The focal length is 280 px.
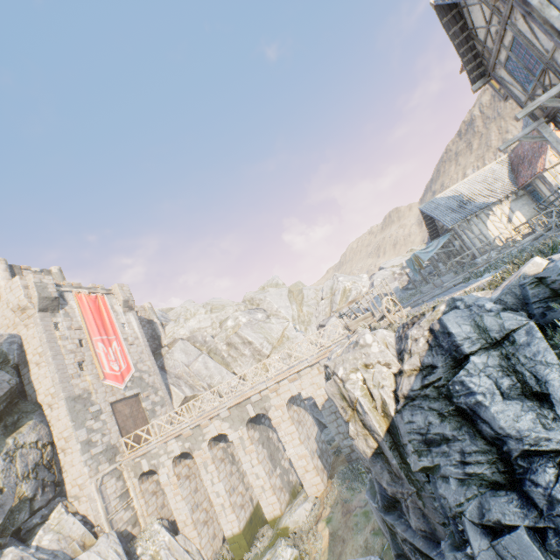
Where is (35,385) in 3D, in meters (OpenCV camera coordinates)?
(-16.85, 7.27, 19.30)

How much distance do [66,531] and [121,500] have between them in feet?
10.2

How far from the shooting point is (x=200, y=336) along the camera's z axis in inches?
1433

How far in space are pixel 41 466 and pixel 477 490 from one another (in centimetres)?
2267

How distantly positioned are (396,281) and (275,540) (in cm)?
2849

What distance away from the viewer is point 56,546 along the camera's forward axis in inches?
580

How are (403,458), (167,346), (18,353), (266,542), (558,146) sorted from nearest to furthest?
(403,458) → (558,146) → (266,542) → (18,353) → (167,346)

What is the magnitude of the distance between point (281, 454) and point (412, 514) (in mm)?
14892

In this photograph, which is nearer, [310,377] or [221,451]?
[310,377]

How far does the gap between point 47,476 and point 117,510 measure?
472 cm

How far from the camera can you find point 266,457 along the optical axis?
705 inches

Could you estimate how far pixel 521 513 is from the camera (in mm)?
4141

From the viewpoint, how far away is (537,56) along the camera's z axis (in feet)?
28.6

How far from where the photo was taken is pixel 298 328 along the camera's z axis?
36.4 m

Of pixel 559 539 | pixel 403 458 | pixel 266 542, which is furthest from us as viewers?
pixel 266 542

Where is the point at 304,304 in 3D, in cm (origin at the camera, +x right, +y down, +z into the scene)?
(350, 350, 4069)

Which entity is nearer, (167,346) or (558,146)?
(558,146)

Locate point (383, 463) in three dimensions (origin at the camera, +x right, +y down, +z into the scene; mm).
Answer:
(2683, 4744, 7246)

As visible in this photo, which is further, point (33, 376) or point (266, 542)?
point (33, 376)

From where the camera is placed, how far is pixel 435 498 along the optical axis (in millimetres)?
5777

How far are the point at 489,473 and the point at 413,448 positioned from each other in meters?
1.32

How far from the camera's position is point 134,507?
736 inches

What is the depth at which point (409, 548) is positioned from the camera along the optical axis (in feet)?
23.9
